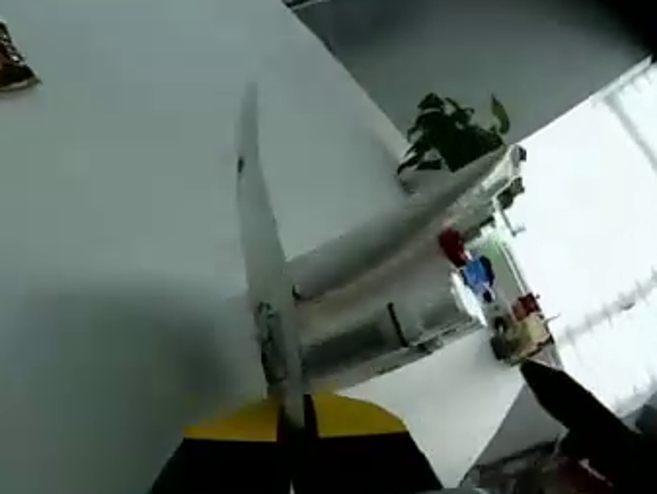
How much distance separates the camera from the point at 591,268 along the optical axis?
2.087 meters

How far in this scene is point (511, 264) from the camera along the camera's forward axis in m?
2.324

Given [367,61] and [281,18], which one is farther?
[367,61]

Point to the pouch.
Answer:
(260, 237)

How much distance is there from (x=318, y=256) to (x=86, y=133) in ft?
0.523

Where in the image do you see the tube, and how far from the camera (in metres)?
(379, 250), 0.236 metres

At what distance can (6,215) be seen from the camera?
0.140 metres

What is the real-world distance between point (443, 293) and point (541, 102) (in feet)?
8.842

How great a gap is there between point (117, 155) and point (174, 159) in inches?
2.10

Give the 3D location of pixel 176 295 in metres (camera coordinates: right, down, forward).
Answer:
(-0.083, 0.028, 0.216)

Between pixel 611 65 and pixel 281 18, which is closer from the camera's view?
pixel 281 18

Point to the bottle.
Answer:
(404,321)

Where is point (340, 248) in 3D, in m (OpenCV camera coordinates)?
(0.007, 0.001, 0.245)

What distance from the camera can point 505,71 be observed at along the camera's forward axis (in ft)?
8.165

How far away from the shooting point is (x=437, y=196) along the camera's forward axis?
0.704ft

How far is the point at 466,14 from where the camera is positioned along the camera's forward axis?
266.8 cm

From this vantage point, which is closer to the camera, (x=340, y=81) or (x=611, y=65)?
(x=340, y=81)

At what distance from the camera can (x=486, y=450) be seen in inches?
81.49

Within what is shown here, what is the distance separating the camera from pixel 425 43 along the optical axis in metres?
2.794

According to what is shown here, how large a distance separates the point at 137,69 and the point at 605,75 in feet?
9.638
